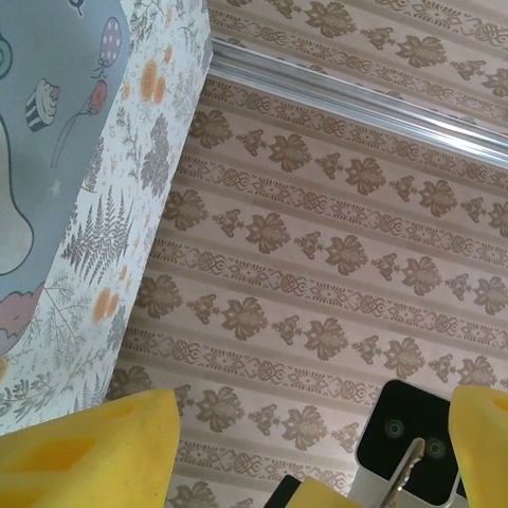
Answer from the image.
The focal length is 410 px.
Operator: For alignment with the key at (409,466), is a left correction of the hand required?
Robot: nope
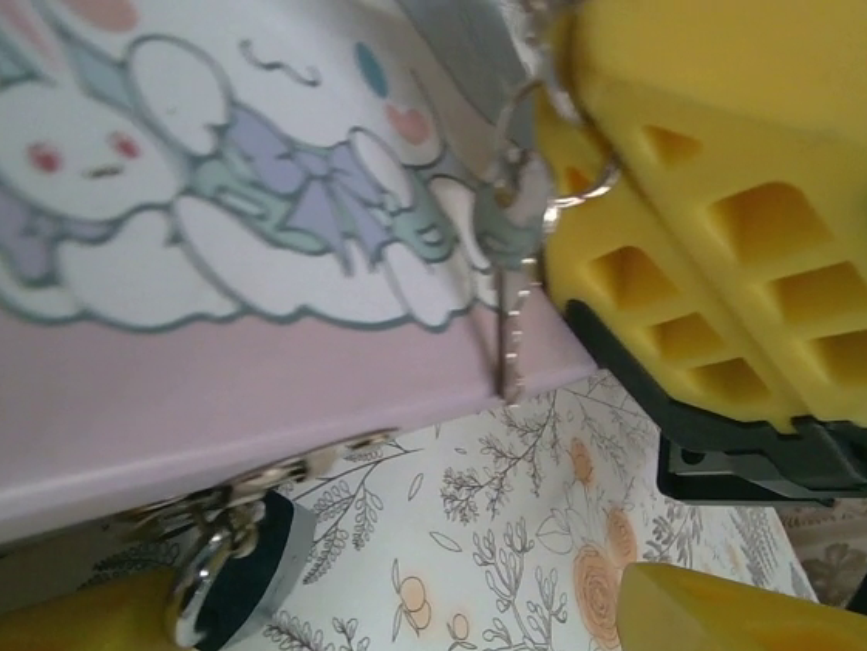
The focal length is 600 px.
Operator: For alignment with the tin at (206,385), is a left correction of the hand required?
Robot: yep
